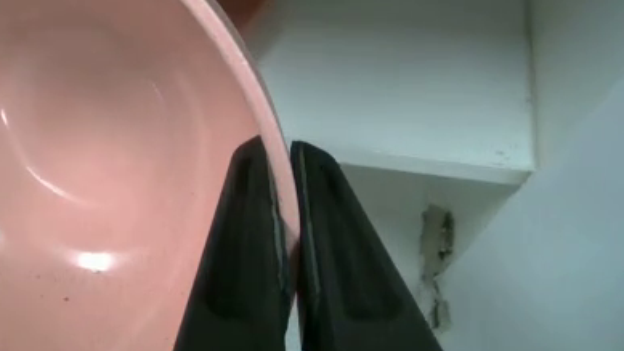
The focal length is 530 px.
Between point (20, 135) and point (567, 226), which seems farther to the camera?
point (567, 226)

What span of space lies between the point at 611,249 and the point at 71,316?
0.637 feet

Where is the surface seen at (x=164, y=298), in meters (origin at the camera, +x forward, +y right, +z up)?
(0.148, -0.043, -0.036)

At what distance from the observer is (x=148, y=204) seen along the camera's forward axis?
0.505 feet

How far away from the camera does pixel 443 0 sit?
34.1 centimetres

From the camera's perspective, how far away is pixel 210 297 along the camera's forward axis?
8.1cm

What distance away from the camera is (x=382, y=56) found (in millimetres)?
320

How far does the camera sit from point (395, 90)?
1.013 feet

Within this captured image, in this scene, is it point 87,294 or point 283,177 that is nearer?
point 283,177

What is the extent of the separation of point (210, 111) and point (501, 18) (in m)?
0.254

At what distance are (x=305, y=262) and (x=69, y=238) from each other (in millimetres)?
100

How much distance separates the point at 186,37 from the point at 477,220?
29.7 centimetres

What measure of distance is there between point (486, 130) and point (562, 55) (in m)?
0.055

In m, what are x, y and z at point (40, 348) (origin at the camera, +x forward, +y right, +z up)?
(0.146, -0.080, -0.052)

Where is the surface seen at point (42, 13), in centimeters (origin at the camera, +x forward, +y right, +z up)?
(13.2, -7.3, 4.4)

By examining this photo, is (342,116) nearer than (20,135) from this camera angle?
No

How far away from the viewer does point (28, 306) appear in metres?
0.150

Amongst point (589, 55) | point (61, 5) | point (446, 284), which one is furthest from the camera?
point (446, 284)

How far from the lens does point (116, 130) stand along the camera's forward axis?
150 millimetres

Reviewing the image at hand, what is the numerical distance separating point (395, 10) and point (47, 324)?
0.901 feet

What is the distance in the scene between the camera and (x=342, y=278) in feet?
0.287

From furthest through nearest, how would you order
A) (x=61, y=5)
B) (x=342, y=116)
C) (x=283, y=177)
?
(x=342, y=116), (x=61, y=5), (x=283, y=177)

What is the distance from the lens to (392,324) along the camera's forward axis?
0.268 feet
